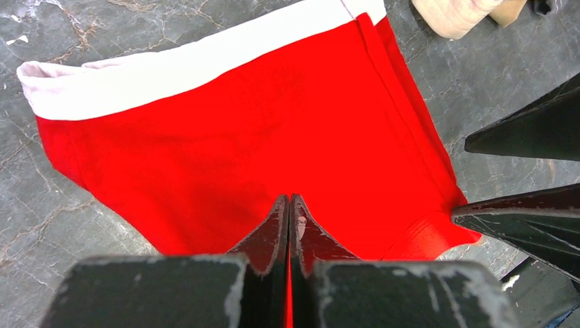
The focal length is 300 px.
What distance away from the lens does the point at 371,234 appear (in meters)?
0.197

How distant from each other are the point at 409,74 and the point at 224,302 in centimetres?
20.3

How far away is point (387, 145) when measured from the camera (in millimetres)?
196

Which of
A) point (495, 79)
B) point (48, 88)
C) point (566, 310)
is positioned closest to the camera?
point (48, 88)

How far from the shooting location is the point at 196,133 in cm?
17.0

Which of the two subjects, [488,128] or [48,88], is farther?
[488,128]

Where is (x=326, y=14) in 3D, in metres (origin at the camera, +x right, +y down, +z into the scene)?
(0.023, -0.094, 0.188)

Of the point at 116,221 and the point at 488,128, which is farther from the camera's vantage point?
the point at 488,128

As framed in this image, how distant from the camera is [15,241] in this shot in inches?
5.94

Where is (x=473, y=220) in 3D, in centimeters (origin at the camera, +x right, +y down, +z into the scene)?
(10.6, 3.3, 17.1)

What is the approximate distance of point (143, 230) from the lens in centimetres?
16.4

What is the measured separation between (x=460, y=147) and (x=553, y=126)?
2.40 inches

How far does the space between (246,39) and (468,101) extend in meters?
0.173

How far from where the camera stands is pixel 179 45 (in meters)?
0.170

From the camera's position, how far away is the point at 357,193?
195 millimetres

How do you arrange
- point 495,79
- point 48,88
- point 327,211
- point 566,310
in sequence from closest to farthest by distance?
1. point 48,88
2. point 327,211
3. point 495,79
4. point 566,310

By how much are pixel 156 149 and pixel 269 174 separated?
6.5 cm

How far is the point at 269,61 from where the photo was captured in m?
0.181

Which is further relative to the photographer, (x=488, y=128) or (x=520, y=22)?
(x=520, y=22)

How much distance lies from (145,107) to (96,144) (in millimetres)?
31

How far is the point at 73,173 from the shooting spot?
0.504 ft

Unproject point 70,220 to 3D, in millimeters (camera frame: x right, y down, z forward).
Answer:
(-115, 30, 157)

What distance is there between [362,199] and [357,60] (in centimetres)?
9.0
